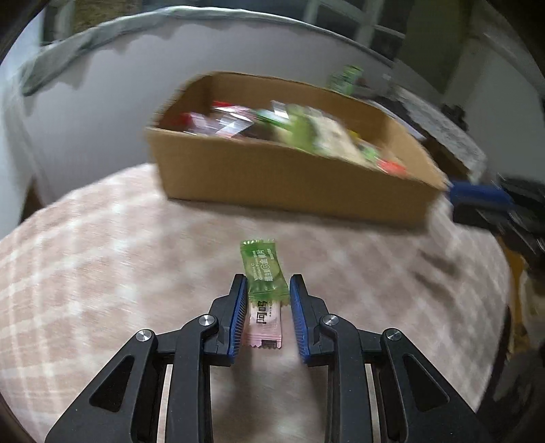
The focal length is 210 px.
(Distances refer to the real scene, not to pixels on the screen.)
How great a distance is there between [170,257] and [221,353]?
3.28 inches

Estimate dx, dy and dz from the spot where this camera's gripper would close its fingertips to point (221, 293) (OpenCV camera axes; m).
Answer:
(-0.028, 0.006, -0.010)

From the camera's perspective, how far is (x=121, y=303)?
3.99 inches

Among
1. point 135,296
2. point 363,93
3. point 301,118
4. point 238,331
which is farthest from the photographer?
point 363,93

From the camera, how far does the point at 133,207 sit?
144 mm

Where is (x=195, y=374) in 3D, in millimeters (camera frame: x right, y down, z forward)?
(-22, 45, 49)

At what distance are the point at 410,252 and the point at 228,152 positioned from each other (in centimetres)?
18.2

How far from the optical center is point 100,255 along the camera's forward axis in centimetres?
11.5

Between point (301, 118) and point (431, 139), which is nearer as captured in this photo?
point (301, 118)

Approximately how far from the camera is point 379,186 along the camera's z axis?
0.132 meters

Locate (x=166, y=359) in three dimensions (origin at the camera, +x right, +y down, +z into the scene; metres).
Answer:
(-0.039, 0.051, 0.062)

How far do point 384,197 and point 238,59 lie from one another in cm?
58.2

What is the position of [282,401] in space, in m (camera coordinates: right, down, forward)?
(0.008, 0.097, 0.087)

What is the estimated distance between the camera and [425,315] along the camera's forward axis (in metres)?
0.128

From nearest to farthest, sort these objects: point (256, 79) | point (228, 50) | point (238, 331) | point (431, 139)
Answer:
point (238, 331) → point (256, 79) → point (228, 50) → point (431, 139)

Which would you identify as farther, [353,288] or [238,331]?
[353,288]

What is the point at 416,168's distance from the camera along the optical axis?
0.188 meters

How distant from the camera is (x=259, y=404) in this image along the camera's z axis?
0.276 feet

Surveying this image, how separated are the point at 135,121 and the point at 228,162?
52.1 cm

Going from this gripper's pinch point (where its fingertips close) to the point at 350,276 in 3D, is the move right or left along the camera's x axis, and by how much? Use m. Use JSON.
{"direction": "right", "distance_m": 0.061}

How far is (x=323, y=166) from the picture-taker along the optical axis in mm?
121

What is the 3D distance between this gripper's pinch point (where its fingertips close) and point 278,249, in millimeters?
26

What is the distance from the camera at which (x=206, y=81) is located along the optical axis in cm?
20.2

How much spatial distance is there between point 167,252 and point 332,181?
0.393 feet

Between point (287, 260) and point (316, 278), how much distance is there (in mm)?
24

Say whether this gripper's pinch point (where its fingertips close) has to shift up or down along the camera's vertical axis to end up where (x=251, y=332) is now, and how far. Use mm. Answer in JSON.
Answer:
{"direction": "down", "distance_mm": 26}

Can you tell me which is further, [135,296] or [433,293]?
[433,293]
